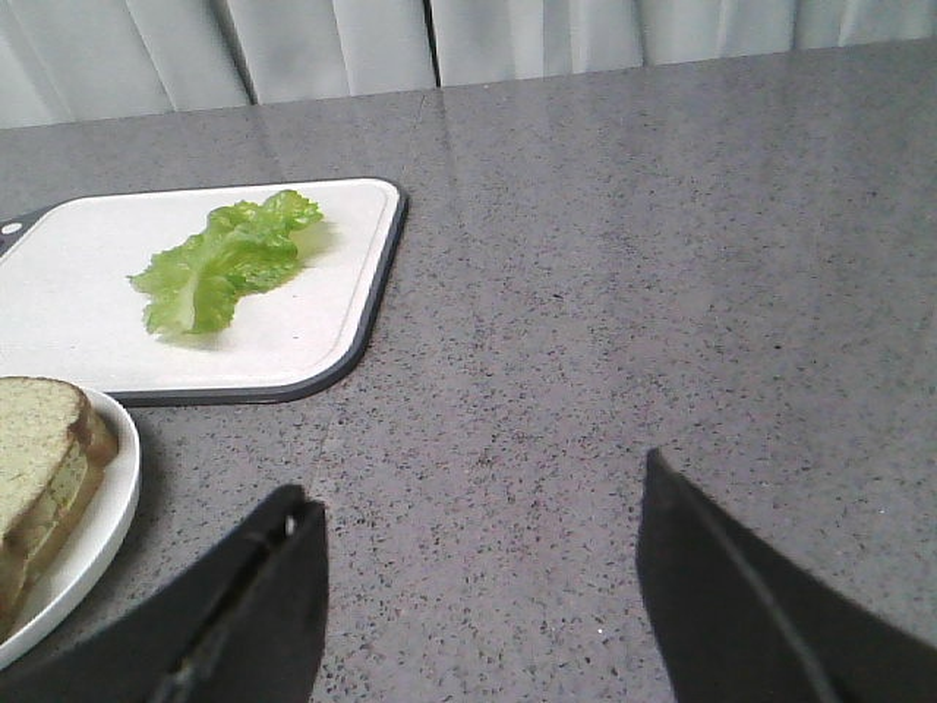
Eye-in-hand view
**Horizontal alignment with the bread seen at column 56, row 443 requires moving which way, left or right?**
Left.

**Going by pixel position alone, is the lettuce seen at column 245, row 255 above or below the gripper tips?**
Above.

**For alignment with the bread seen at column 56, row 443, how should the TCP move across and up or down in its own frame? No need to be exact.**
19 centimeters to the left; 10 centimeters down.

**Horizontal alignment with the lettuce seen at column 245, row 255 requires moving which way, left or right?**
Left.

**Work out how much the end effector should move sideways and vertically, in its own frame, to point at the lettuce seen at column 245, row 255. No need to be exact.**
15 centimeters to the left; 5 centimeters down.

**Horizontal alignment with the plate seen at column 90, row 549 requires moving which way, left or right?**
Left.

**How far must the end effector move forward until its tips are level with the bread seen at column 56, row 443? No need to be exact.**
20 centimeters.

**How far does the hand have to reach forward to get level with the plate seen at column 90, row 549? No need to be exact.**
17 centimeters.

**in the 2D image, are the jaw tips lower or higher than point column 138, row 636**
Higher.

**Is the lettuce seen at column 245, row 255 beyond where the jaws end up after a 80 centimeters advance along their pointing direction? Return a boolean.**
False

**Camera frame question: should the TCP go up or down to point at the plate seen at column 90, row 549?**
Down.

